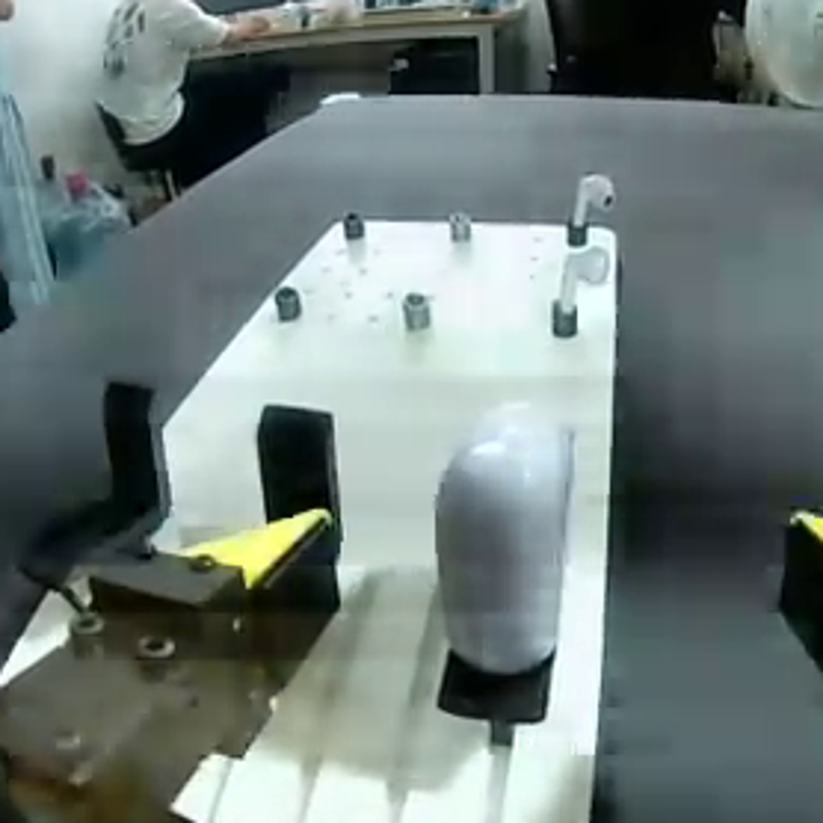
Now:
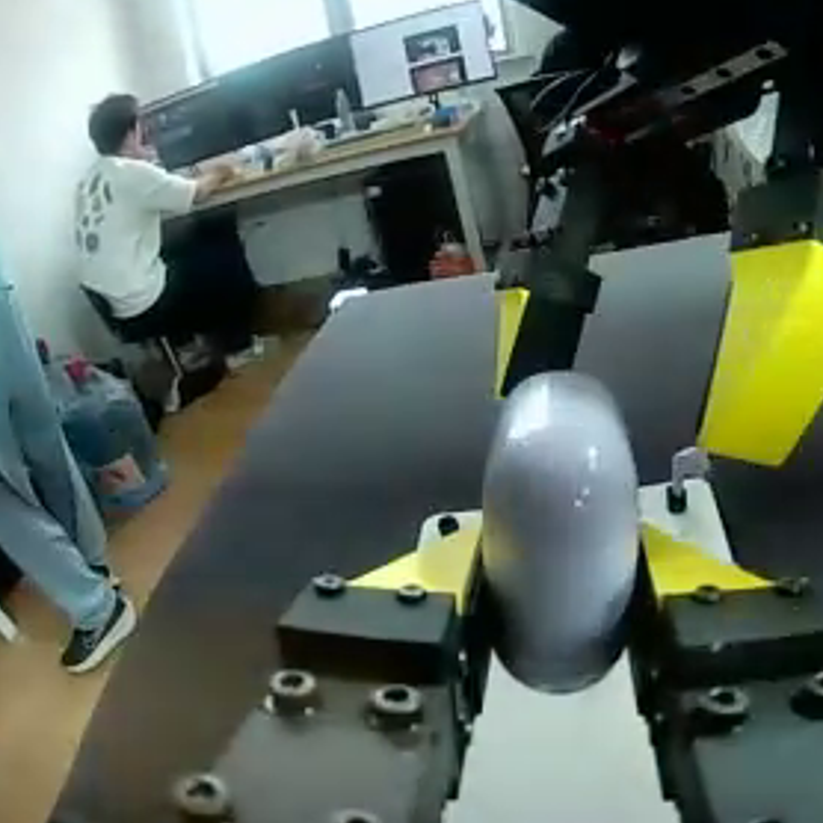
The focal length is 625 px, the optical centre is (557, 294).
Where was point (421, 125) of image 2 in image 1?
[461, 10]
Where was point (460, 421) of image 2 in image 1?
[402, 176]
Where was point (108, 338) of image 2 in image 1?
[114, 163]
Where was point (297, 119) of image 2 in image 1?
out of view
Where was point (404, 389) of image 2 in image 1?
[362, 154]
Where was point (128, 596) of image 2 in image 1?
hidden
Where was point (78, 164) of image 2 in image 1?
out of view
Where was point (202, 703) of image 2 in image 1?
[69, 346]
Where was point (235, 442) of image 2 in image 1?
hidden
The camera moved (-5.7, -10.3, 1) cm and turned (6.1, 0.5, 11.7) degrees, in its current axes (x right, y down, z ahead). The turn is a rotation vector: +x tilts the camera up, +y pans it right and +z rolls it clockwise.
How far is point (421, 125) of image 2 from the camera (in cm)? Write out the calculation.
Same point in image 1: (461, 10)
Lens distortion: too large to triangulate
Depth ≈ 215.0 cm
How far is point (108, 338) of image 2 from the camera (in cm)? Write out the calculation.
Same point in image 1: (114, 163)
Lens distortion: too large to triangulate
Depth ≈ 216.4 cm
